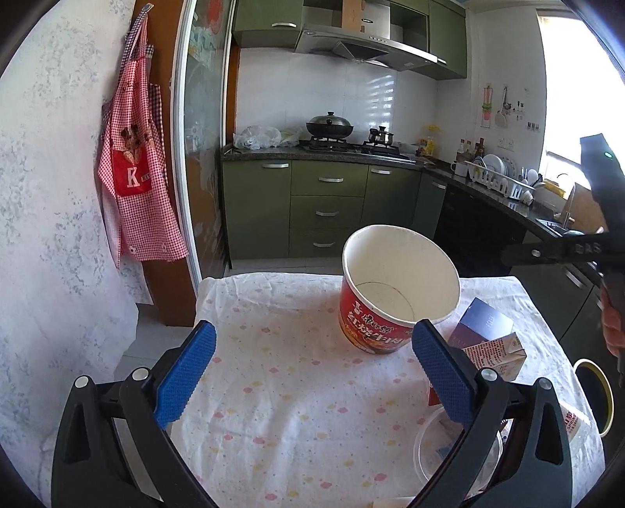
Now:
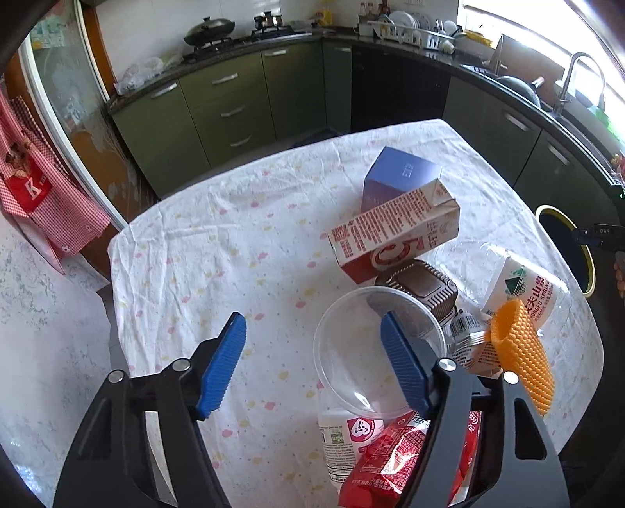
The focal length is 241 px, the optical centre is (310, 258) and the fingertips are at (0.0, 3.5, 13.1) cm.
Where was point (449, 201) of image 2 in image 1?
[520, 350]
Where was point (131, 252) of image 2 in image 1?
[228, 303]
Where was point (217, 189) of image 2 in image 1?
[331, 289]
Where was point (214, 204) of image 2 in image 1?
[324, 300]
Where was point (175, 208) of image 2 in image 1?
[286, 288]
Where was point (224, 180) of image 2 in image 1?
[337, 283]
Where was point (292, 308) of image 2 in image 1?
[373, 411]
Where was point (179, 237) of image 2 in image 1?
[283, 314]
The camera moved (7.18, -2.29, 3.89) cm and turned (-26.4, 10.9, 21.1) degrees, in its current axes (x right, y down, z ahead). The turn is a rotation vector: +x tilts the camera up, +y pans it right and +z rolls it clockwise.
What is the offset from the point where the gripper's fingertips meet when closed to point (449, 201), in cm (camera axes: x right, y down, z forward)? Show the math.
Same point in image 1: (520, 350)
Lens distortion: too large to triangulate
Estimated depth: about 16.9 cm
Right of the camera: about 11.4 cm
Down from the camera: about -4.7 cm
From the fingertips = (right, down, depth) - fingertips = (11.4, -4.7, 16.9) - (0.0, 3.5, 13.1) = (11.4, -8.2, 3.8) cm
Between the fingers? no
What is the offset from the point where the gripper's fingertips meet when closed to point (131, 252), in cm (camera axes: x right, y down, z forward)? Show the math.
Same point in image 1: (228, 303)
Lens distortion: too large to triangulate
Estimated depth: about 25.4 cm
Right of the camera: about -23.7 cm
Down from the camera: about -0.7 cm
From the fingertips = (right, down, depth) - fingertips = (-23.7, -0.7, 25.4) - (0.0, 3.5, 13.1) = (-23.7, -4.2, 12.3) cm
Between the fingers? no
